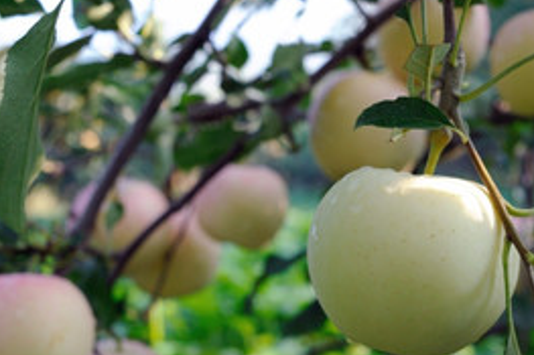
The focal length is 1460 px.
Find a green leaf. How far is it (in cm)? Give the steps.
Location: (19, 122)
Endpoints: (3, 220), (39, 19)
Size in the image = √((39 - 3)² + (220 - 19)²) = 204 px
Physical size ≈ 7.4 cm
Depth = focal length × physical size / size in the image = 1460 × 7.4 / 204 = 53.0 cm
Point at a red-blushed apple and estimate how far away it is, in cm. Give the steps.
Location: (409, 262)
Endpoints: (313, 224), (504, 299)
Size in the image = √((504 - 313)² + (299 - 224)²) = 205 px
Physical size ≈ 6.9 cm
Depth = focal length × physical size / size in the image = 1460 × 6.9 / 205 = 49.1 cm
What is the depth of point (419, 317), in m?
0.49
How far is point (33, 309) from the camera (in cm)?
69.2
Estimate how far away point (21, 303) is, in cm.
69.2
